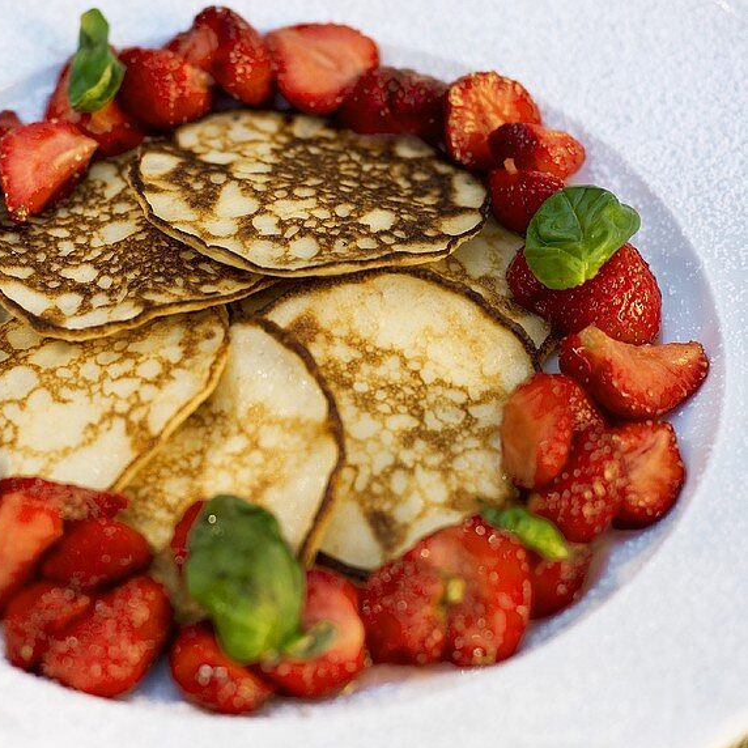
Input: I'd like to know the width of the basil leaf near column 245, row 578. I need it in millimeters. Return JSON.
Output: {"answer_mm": 24}
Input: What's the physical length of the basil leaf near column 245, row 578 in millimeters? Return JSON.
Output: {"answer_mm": 37}
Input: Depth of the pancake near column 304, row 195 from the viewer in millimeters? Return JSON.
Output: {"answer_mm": 605}
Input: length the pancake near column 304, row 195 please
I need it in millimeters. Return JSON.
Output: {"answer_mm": 93}
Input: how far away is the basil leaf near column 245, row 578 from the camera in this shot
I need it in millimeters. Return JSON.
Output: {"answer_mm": 491}
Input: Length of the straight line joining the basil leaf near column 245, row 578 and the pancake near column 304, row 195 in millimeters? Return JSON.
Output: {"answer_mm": 145}
